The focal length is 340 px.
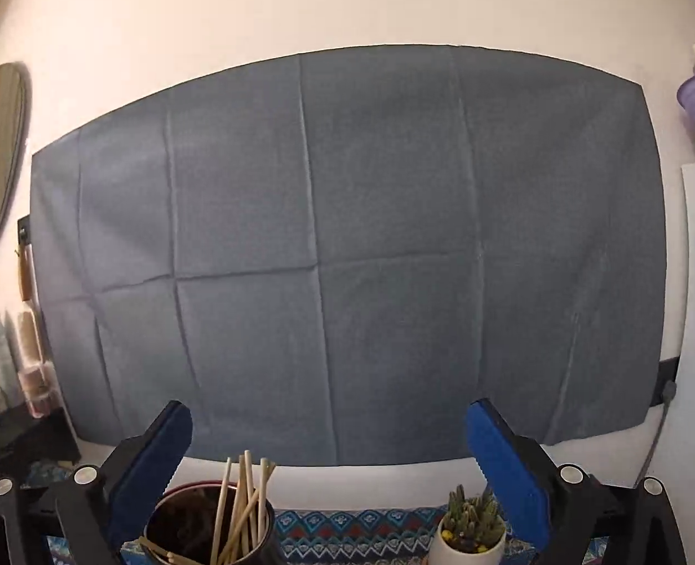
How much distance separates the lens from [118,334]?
1.517 feet

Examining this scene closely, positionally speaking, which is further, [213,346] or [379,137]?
[213,346]

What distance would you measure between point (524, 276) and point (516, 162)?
15.3 centimetres

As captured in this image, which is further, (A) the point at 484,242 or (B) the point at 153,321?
(B) the point at 153,321

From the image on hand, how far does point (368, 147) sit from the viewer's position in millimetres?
408

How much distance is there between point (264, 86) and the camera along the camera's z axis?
40.4cm

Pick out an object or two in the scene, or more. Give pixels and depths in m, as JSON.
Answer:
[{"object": "small potted cactus", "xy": [466, 536], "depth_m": 0.241}]

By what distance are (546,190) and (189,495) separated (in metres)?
0.534

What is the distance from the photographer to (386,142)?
40.6 centimetres

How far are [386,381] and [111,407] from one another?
1.623ft

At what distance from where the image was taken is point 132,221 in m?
0.438

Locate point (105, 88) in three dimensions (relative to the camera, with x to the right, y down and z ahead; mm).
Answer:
(-414, -356, 415)

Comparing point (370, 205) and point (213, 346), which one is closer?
point (370, 205)

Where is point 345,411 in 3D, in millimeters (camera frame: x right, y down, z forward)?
(-1, 178, 449)

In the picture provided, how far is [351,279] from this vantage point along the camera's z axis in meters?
0.427

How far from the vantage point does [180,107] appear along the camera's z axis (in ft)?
1.358

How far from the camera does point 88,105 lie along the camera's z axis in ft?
1.379

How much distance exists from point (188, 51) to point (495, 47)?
1.505 feet
